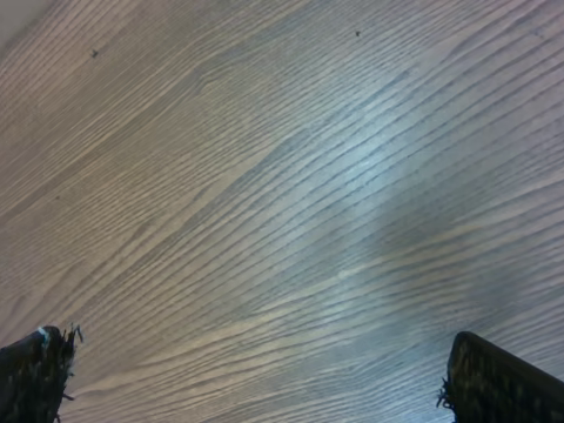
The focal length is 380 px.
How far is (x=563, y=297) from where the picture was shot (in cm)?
27.5

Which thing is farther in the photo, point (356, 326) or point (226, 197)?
point (226, 197)

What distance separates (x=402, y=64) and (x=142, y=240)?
27.7 cm

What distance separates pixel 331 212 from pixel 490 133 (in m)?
0.13

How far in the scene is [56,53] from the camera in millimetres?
386

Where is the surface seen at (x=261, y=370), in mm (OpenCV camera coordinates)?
(-19, 141, 336)

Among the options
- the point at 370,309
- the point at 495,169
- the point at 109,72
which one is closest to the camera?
the point at 495,169

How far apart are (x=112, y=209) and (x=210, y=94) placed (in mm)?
151

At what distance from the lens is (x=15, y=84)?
0.40 m

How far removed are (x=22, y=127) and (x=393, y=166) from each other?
0.39 m

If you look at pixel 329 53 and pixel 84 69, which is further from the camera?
pixel 84 69

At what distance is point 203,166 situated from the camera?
0.34 m

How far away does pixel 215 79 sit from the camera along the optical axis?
33.9 cm

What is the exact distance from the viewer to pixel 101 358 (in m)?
0.38

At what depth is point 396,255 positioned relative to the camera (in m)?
0.30

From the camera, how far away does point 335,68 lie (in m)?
0.31

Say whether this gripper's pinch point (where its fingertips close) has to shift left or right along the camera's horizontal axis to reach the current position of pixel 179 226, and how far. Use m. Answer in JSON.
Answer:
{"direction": "left", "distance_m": 0.092}

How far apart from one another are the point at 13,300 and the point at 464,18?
1.689 feet

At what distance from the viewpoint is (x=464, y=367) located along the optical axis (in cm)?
8.9

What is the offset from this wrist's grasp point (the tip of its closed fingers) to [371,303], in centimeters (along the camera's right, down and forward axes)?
(7.6, 4.0, 21.5)

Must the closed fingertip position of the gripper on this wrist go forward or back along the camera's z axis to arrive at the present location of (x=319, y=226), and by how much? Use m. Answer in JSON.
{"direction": "forward", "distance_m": 0.224}

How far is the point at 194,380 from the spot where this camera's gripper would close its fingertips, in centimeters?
29.7

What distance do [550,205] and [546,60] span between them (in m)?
0.10

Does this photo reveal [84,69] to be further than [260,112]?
Yes

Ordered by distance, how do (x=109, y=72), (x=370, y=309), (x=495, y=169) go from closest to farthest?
(x=495, y=169)
(x=370, y=309)
(x=109, y=72)

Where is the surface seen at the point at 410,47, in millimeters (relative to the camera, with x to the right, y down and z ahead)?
(99, -127, 296)

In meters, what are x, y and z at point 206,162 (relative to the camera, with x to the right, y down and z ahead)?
(-0.069, -0.044, 0.344)
